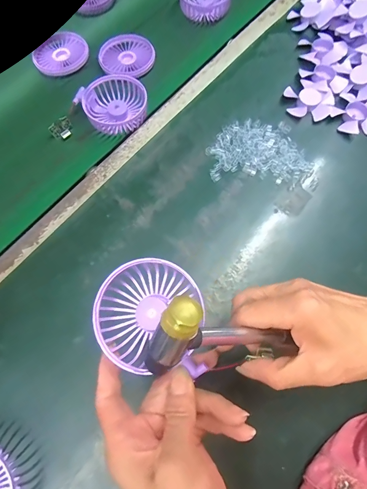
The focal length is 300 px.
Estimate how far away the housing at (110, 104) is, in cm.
43.3
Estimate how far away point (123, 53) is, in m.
0.471
